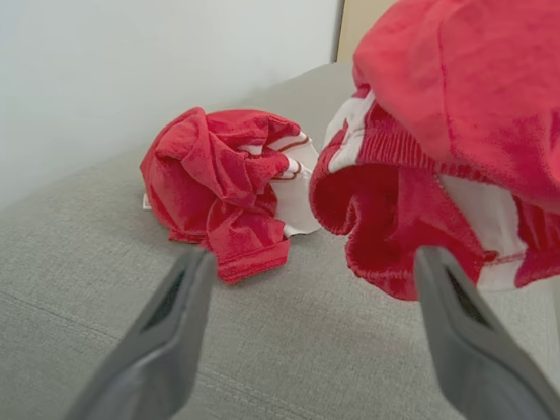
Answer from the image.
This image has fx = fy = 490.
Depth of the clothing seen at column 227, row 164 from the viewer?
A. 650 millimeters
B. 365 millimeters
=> B.
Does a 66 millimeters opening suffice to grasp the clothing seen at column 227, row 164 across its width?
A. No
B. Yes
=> A.
